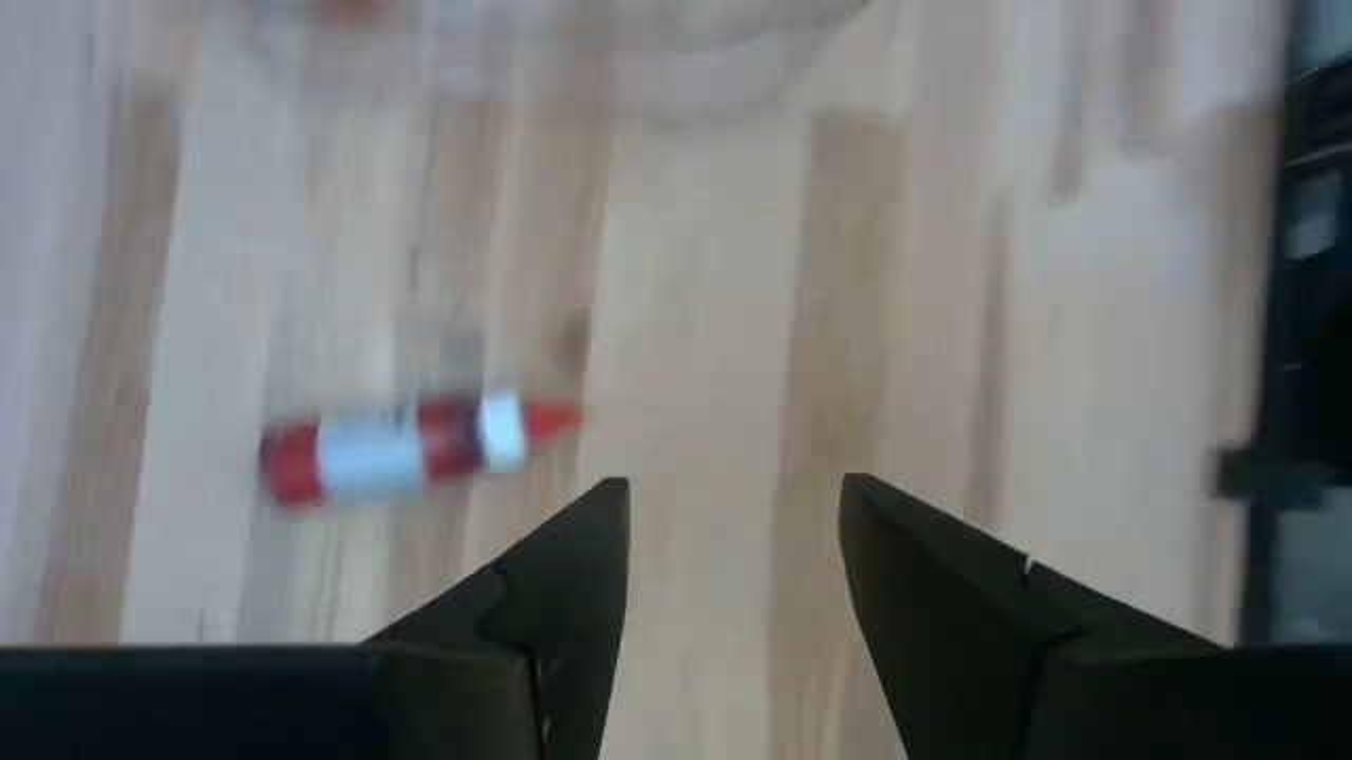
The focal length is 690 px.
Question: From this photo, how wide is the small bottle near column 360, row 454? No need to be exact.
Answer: 3 centimeters wide.

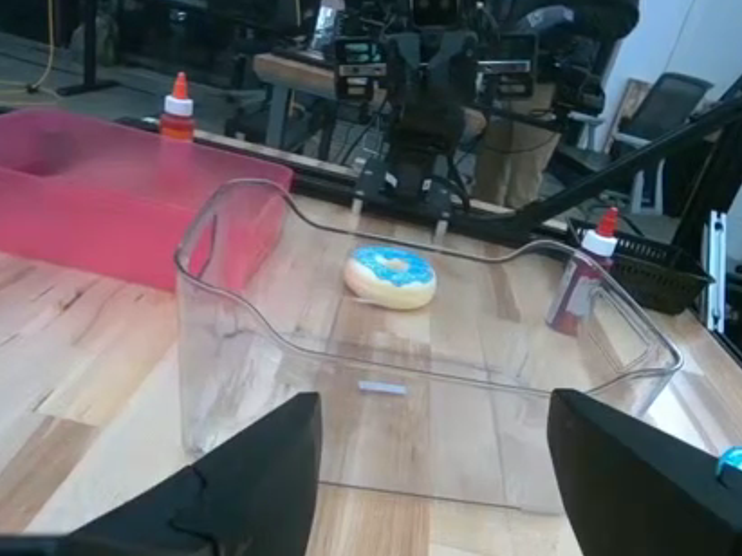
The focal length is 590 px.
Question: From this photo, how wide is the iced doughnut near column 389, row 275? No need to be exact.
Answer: 8 centimeters wide.

